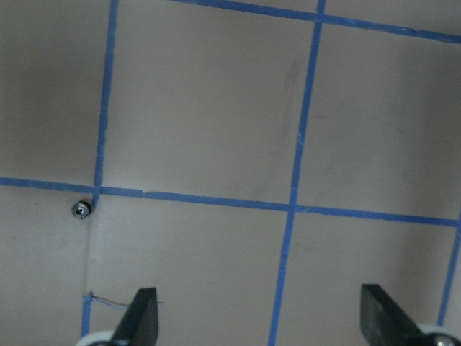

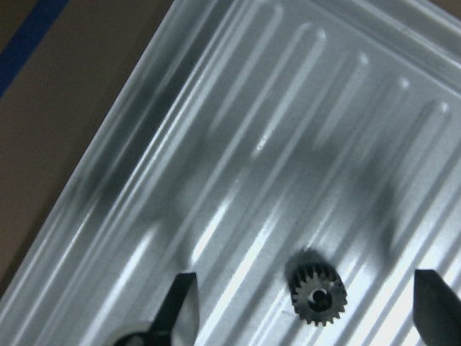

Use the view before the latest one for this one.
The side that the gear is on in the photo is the left.
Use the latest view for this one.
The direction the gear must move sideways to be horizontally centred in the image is left.
